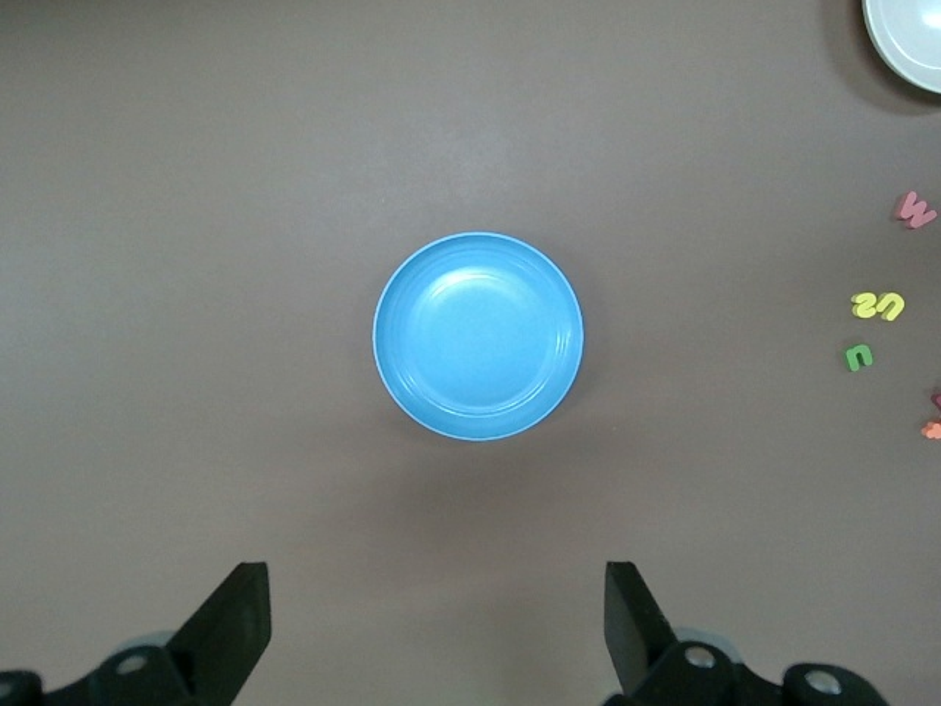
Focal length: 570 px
> For a straight-on approach to the blue plate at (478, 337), what lateral and vertical repositioning does the gripper need first?
A) right 13 mm; down 49 mm B) right 13 mm; up 49 mm
B
